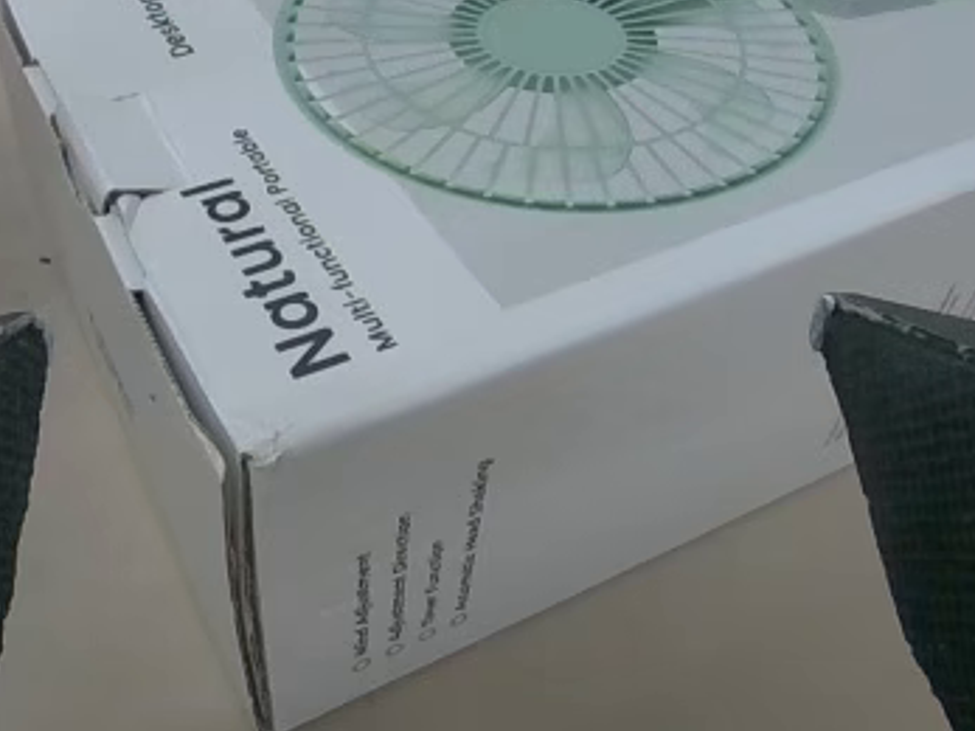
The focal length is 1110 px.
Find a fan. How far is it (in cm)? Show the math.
Position in the image: (515, 54)
Opposite edges: (276, 31), (832, 87)
Apparent span = √((832 − 276)² + (87 − 31)²) = 559 px
True span ≈ 11.1 cm
Distance = focal length × true span / apparent span = 1110 × 11.1 / 559 = 22.0 cm
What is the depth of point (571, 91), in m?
0.21
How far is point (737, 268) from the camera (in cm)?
17.5
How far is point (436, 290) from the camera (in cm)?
17.3
